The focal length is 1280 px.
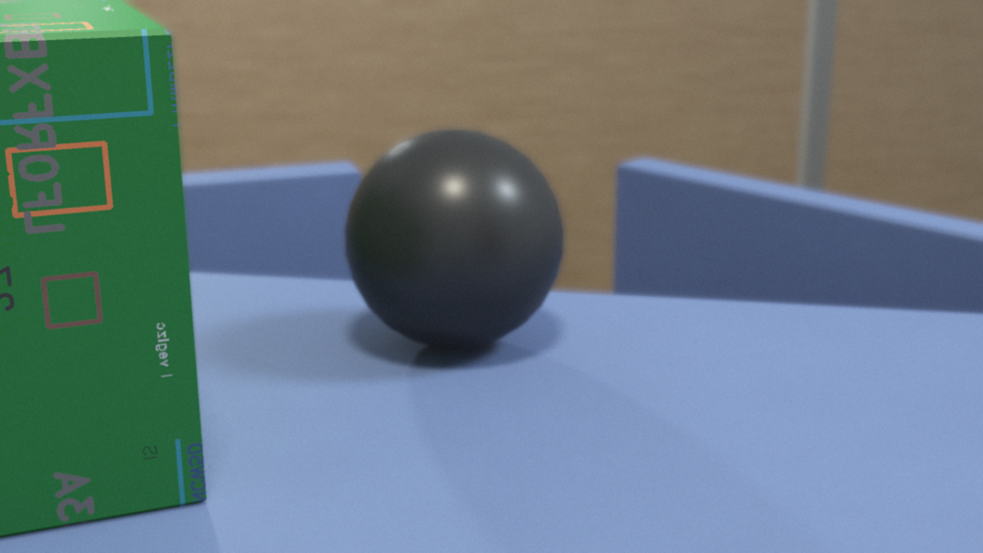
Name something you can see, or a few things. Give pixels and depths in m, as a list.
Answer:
- ball (454, 238): 0.229 m

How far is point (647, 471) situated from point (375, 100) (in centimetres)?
405.0

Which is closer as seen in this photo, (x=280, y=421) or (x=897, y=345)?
(x=280, y=421)

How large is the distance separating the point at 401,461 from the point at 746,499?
5.4 cm

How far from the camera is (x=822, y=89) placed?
2304 mm

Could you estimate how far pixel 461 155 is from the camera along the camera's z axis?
23.4 cm

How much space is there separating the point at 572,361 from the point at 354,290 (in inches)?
2.55

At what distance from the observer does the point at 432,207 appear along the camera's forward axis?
0.230 m

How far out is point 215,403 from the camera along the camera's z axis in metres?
0.226

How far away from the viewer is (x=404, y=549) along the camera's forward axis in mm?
176

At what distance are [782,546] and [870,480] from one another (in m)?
0.027

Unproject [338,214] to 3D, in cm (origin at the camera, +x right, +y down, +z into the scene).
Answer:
(-5.0, -2.0, 41.4)

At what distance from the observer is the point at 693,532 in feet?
0.593

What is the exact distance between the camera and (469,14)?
4147 millimetres

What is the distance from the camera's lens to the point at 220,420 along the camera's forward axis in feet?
0.719

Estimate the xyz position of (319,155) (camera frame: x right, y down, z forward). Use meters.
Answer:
(-0.567, -0.398, 4.209)

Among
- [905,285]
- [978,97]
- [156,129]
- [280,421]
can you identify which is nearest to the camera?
[156,129]
